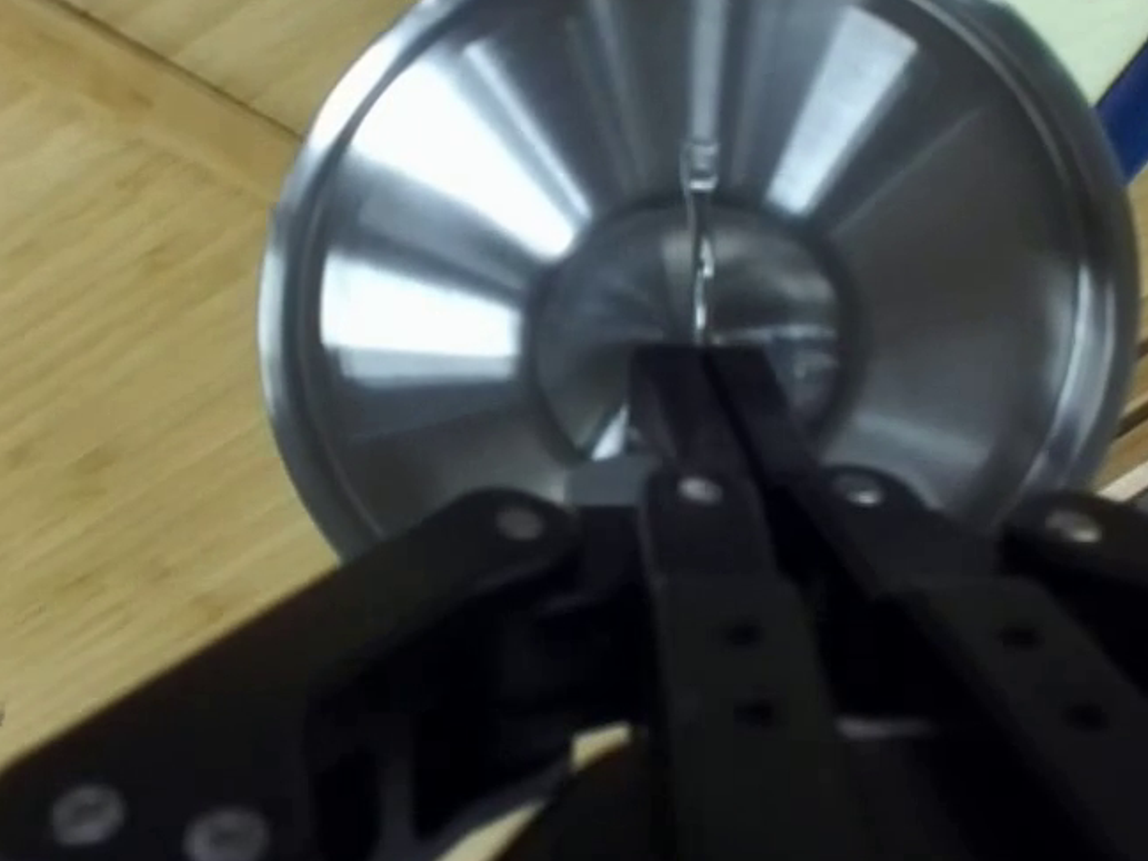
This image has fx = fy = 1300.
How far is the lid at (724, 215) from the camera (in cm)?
18.4
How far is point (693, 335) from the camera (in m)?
0.183
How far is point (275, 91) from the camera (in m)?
0.391
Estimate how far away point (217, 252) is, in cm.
41.0
